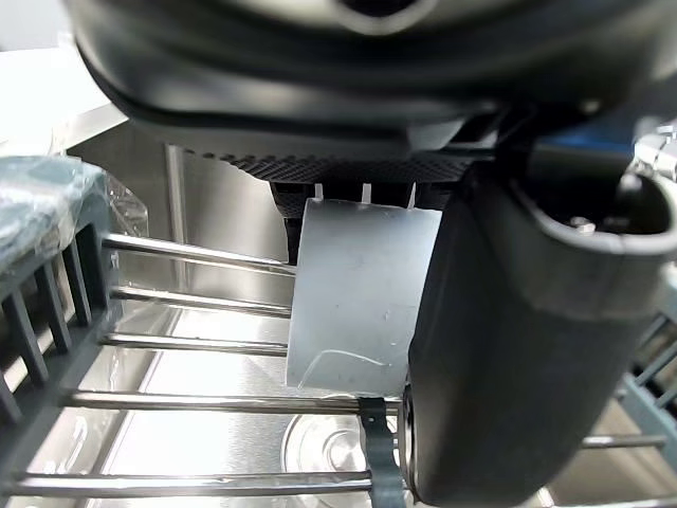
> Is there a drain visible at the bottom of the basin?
Yes, a round metal drain is visible.
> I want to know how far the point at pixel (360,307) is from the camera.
8.9 centimetres
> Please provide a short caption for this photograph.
A robot's wrist camera looks down past dark gripper parts at a metal rack over a stainless steel sink.
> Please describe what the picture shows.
The picture shows a close view of dark grey and black equipment and a pale flat plate above a shiny metal sink, which is spanned by metal rods with grey slatted plastic sections at the sides.
